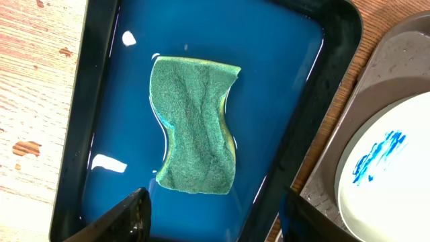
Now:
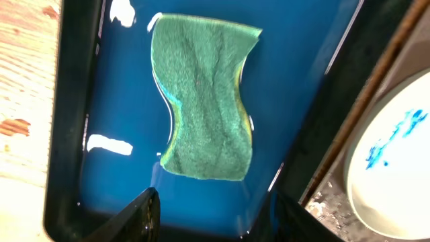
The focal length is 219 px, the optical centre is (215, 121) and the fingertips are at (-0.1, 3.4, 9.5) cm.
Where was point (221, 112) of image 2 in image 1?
[208, 135]
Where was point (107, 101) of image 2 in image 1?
[110, 125]
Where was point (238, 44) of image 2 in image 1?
[221, 81]
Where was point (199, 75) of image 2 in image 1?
[189, 105]
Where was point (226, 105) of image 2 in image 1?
[212, 129]
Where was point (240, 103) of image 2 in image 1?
[225, 127]
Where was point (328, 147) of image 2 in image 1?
[300, 164]
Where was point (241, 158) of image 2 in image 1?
[226, 175]
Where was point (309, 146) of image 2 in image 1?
[285, 163]
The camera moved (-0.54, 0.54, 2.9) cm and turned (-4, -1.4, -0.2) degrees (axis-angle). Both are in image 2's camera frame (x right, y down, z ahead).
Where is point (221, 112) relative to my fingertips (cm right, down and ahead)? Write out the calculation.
Same point in image 1: (208, 135)
Lens distortion: small
Corrected for the turn = (208, 135) rotated by (4, 1.4, 0.2) degrees = (213, 120)
Disparity in x = 213 − 221 = -8 px, too small to triangulate
Depth ≈ 15.4 cm
Right of the camera = (x − centre x) × depth ÷ focal length = (221 − 215) × 15.4 ÷ 219 = 0.4 cm
Down from the camera = (y − centre y) × depth ÷ focal length = (112 − 121) × 15.4 ÷ 219 = -0.6 cm
From the fingertips = (right, down, depth) − fingertips = (0.4, -0.6, 15.4) − (-0.1, 3.4, 9.5) = (0.5, -4.0, 5.9) cm
Between the fingers? no
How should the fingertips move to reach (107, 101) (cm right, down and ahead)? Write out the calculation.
Same point in image 1: (110, 125)
Lens distortion: small
Corrected for the turn = (110, 125) rotated by (4, 1.4, 0.2) degrees = (116, 109)
Disparity in x = 116 − 107 = 9 px, too small to triangulate
Depth ≈ 17.5 cm
Right of the camera = (x − centre x) × depth ÷ focal length = (107 − 215) × 17.5 ÷ 219 = -8.6 cm
Down from the camera = (y − centre y) × depth ÷ focal length = (101 − 121) × 17.5 ÷ 219 = -1.6 cm
From the fingertips = (right, down, depth) − fingertips = (-8.6, -1.6, 17.5) − (-0.1, 3.4, 9.5) = (-8.5, -5.0, 8.0) cm
Between the fingers? no
